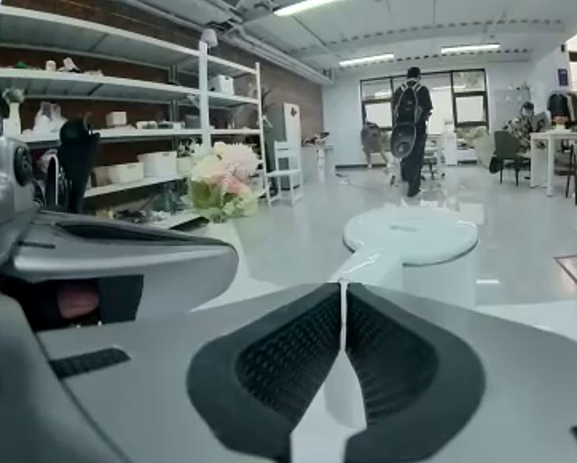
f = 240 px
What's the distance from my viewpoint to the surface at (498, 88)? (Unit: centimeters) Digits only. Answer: 333.1
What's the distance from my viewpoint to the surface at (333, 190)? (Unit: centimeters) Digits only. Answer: 385.6
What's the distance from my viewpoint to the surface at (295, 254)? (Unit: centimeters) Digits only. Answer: 192.6
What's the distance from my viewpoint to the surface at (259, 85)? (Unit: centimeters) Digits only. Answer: 298.4
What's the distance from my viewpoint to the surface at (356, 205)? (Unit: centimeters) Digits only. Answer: 294.2
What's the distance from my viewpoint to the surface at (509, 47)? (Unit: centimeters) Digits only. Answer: 262.9
